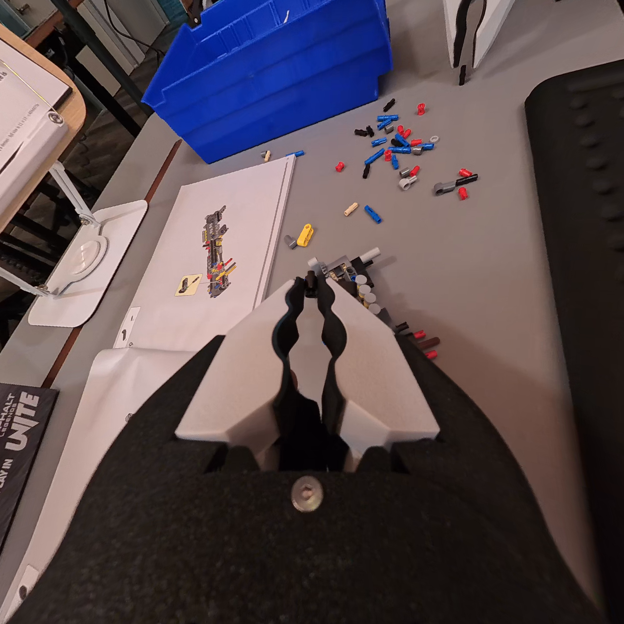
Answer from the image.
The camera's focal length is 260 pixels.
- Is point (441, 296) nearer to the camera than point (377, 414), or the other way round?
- point (377, 414)
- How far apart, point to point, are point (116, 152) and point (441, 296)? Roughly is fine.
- around 343 cm
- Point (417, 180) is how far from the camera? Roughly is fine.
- around 25 cm
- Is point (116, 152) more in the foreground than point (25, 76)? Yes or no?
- no
